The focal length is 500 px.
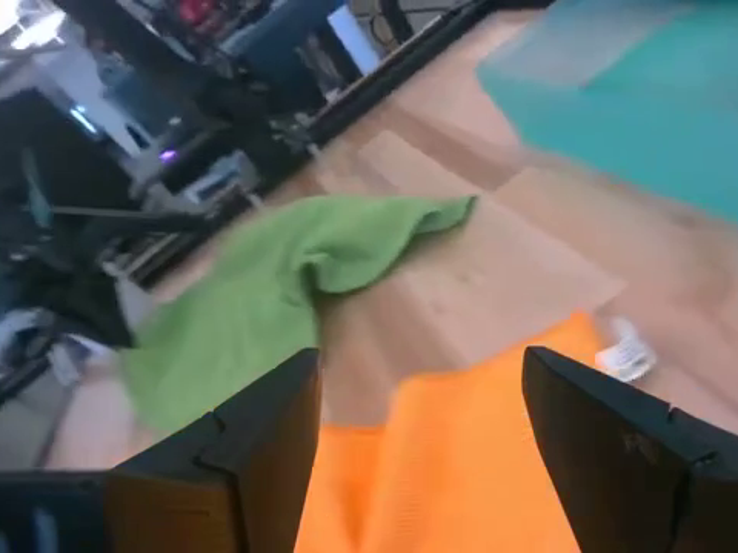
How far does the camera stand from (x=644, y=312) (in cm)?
22.9

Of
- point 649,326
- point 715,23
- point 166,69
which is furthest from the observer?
point 166,69

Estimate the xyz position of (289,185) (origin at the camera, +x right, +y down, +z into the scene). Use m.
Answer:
(-0.106, -0.123, 0.675)

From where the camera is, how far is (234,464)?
0.193 feet

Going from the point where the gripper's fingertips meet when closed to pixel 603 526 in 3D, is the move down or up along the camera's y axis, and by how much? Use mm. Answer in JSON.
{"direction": "down", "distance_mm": 20}

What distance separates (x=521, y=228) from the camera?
12.78 inches

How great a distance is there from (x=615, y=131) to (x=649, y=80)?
0.127 metres

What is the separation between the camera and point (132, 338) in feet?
1.676

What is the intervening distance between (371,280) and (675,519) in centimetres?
32.9

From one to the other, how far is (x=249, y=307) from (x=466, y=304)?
223 millimetres

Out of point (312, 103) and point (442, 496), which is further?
point (312, 103)

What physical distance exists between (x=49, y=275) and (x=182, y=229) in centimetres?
26.4

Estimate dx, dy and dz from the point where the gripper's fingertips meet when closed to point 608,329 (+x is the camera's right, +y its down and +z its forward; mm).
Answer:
(101, 6, 126)

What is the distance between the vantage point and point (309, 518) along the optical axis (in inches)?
9.74

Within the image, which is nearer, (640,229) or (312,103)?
(640,229)

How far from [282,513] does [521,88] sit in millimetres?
316

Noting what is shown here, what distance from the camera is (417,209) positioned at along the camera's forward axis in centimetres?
37.8

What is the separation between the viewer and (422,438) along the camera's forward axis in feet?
0.810

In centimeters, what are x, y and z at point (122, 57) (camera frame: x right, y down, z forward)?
(-28.5, -25.3, 57.8)

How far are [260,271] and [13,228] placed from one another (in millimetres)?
242

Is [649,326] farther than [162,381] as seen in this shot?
No

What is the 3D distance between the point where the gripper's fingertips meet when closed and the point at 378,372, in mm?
205

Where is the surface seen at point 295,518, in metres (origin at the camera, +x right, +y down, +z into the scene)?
(-0.012, 0.040, 0.083)

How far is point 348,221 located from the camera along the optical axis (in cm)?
41.1

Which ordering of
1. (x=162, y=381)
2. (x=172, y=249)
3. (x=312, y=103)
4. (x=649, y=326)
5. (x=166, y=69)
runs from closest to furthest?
(x=649, y=326) < (x=162, y=381) < (x=166, y=69) < (x=172, y=249) < (x=312, y=103)

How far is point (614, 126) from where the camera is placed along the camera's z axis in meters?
0.260

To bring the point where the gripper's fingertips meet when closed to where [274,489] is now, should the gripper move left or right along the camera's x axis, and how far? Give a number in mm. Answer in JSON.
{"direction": "left", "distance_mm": 26}
